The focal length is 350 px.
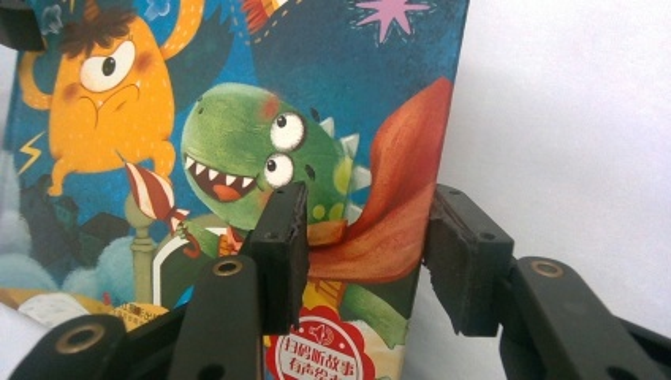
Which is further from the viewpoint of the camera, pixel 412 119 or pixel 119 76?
pixel 119 76

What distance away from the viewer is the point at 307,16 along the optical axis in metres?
0.098

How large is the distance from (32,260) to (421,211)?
0.597ft

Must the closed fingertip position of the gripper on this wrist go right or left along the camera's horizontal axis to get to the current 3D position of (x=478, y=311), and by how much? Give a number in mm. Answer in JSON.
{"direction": "right", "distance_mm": 21}

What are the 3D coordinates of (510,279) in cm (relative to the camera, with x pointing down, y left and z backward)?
(1.8, -3.5, -6.9)

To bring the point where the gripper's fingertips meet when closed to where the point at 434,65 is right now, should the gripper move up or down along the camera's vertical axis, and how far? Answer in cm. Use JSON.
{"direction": "up", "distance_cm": 3.8}

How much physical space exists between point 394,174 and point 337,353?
0.158 ft

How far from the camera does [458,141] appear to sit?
17.9 centimetres

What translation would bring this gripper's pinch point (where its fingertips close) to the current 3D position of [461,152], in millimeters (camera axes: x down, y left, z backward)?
(-25, -55, -62)

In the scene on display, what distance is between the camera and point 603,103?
171 millimetres

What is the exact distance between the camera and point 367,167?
0.297 ft

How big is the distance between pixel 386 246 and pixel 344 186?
0.019 meters

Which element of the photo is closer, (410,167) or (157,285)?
(410,167)

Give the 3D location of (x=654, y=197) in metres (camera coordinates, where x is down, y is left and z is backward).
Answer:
(0.003, -0.130, -0.139)

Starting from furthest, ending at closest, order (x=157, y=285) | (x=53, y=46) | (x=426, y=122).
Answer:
1. (x=53, y=46)
2. (x=157, y=285)
3. (x=426, y=122)

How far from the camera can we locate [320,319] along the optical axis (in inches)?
3.57

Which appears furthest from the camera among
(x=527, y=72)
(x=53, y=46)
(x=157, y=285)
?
(x=527, y=72)

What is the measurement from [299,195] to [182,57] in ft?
0.237

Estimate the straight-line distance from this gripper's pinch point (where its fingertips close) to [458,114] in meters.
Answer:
0.109

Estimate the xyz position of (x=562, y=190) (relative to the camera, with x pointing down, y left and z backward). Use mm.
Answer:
(1, -100, -150)

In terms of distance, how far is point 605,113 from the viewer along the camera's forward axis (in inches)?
6.60

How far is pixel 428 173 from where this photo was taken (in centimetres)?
8.7

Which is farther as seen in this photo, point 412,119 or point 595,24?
point 595,24

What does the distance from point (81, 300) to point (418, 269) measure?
142mm

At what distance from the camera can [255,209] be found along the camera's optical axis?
103mm

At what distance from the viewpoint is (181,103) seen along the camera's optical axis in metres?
0.120

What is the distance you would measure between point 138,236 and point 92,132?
5.3 cm
